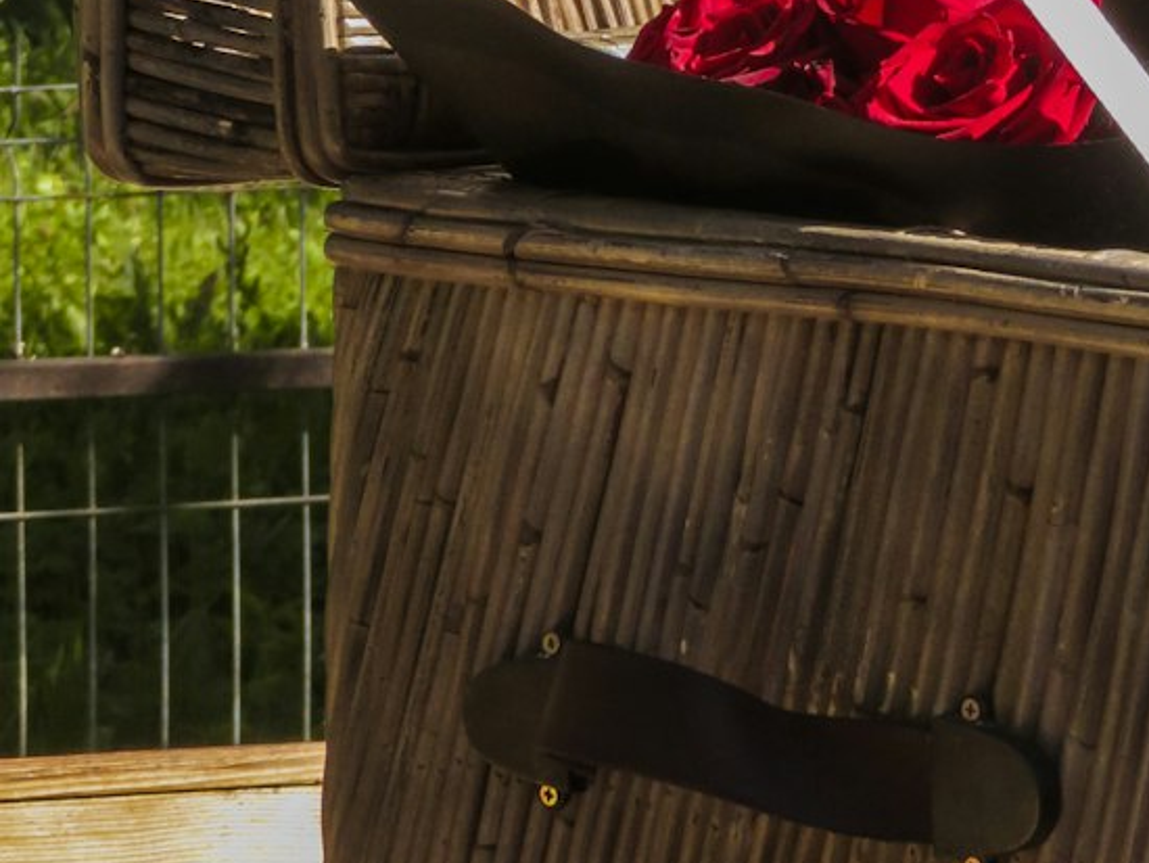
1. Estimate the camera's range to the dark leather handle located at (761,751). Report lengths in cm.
Approx. 202 cm
